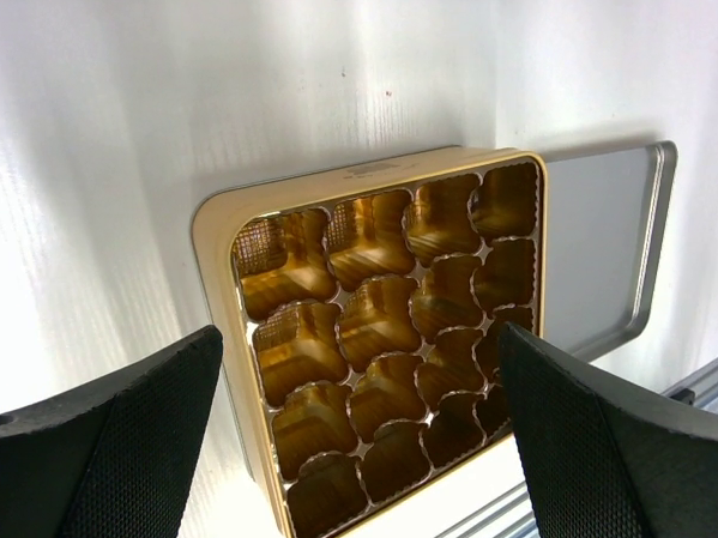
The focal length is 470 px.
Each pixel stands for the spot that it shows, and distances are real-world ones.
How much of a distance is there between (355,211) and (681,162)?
364 mm

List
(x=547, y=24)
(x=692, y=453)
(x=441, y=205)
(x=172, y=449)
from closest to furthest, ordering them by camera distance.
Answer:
1. (x=692, y=453)
2. (x=172, y=449)
3. (x=441, y=205)
4. (x=547, y=24)

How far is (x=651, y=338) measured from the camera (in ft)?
1.622

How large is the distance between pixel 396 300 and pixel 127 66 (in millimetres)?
163

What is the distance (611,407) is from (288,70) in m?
0.205

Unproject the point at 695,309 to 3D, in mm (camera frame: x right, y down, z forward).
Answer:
(387, 47, 533)

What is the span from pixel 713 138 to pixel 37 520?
57.7 cm

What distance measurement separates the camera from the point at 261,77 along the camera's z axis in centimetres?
22.1

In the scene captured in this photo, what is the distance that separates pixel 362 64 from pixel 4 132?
0.163m

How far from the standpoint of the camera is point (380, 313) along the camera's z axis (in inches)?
10.15

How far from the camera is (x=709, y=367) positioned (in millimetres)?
598

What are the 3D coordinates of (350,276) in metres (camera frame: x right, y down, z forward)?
(-0.004, 0.004, 0.231)

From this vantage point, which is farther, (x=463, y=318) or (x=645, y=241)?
(x=645, y=241)

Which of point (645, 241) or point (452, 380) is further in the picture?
point (645, 241)

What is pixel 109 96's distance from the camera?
0.192 meters

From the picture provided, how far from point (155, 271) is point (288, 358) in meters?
0.075

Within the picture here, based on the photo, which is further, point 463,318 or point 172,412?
point 463,318

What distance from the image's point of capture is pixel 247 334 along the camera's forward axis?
18.4cm

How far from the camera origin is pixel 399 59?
257 mm

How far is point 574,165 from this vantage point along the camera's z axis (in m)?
0.357

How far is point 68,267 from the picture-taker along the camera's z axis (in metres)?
0.200

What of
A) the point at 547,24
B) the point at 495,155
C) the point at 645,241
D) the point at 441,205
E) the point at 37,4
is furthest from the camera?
the point at 645,241

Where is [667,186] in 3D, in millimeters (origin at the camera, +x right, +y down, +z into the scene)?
(277, -74, 419)
